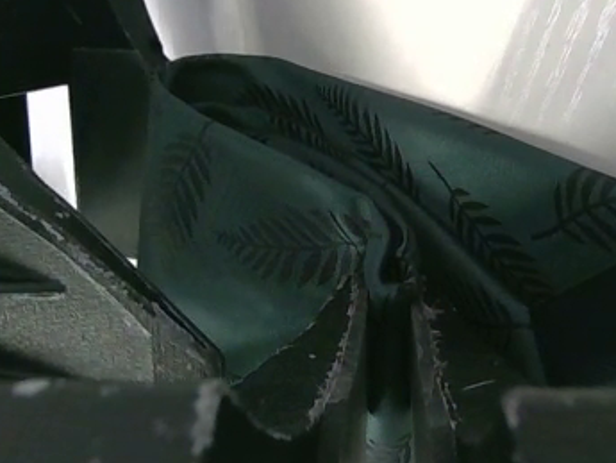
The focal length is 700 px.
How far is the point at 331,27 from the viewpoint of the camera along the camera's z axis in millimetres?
181

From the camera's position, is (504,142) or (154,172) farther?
(154,172)

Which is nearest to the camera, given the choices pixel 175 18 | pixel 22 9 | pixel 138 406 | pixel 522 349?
pixel 138 406

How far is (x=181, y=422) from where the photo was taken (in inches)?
1.52

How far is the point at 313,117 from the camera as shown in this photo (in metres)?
0.19

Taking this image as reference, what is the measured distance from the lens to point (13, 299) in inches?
6.29

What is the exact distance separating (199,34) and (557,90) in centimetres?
15.4

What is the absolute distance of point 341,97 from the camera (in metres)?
0.18

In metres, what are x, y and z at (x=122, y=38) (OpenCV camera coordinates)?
(-0.057, -0.059, 0.212)

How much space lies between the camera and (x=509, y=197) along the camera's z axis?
149 millimetres

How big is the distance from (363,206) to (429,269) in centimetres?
2.3

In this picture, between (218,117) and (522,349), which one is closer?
(522,349)

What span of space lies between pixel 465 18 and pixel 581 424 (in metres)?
0.12

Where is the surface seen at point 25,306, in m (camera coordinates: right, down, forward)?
(-0.063, 0.017, 0.160)

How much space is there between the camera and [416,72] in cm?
16.1

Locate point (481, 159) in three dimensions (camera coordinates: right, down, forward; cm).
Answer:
(4.0, -1.6, 15.4)

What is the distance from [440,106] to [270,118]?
0.06 m

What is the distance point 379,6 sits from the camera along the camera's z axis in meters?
0.16

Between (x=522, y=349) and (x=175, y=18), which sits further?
(x=175, y=18)

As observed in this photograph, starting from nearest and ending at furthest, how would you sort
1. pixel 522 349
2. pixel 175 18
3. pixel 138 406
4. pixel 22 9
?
1. pixel 138 406
2. pixel 522 349
3. pixel 22 9
4. pixel 175 18

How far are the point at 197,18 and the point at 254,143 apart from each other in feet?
0.27

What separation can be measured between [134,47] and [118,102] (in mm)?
19

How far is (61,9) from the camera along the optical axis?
0.20 metres
